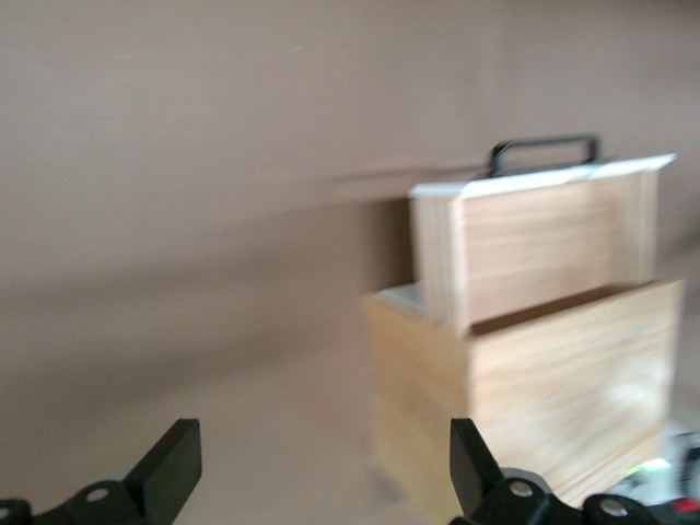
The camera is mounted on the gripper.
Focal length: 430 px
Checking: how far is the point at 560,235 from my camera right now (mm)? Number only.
568
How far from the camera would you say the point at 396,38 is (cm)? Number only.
50.8
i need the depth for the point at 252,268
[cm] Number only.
47.7
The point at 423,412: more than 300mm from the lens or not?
yes
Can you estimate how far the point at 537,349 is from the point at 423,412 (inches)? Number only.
5.7
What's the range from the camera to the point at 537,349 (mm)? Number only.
432
